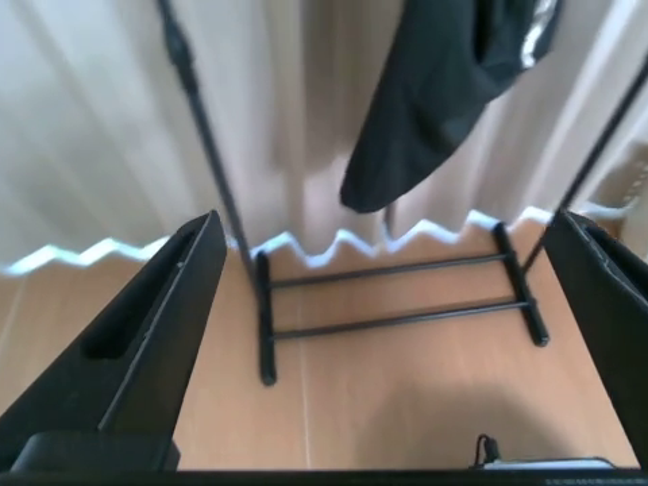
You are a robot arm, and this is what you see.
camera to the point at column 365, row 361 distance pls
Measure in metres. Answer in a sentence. In camera coordinates, the point at column 365, row 361 has a depth of 1.192 metres.
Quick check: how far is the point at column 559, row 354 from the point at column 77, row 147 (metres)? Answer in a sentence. As the crow flies, the point at column 559, row 354 to the point at column 77, row 147 is 1.329 metres.
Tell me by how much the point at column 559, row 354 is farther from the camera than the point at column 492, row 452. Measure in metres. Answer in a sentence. The point at column 559, row 354 is farther from the camera than the point at column 492, row 452 by 0.323 metres.
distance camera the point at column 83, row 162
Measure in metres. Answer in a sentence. The point at column 83, row 162 is at a depth of 1.079 metres.
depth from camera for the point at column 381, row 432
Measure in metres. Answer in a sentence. The camera is separated from the point at column 381, row 432 by 1.076 metres.
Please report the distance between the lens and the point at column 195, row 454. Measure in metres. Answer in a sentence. The depth of the point at column 195, row 454 is 1.078 metres.
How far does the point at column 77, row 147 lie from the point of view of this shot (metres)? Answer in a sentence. Looking through the camera, the point at column 77, row 147 is about 1.039 metres away.
